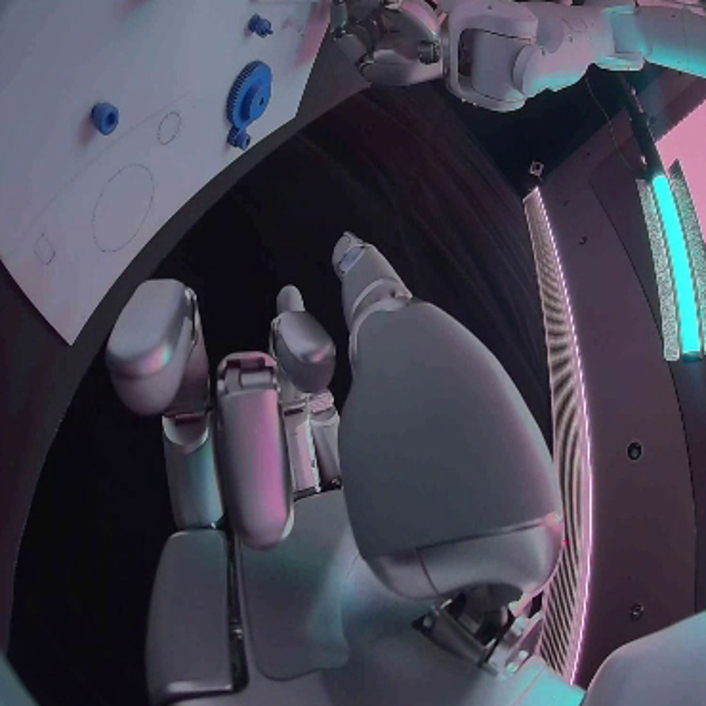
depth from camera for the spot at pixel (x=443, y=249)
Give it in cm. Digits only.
110.4
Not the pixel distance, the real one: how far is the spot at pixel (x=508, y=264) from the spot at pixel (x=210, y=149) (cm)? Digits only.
183.8
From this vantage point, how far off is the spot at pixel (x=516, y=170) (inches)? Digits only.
81.8
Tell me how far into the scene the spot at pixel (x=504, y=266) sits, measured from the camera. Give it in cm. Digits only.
148.7
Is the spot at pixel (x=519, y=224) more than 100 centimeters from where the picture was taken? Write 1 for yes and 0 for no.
1
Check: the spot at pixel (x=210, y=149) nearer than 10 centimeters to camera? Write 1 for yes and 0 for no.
0
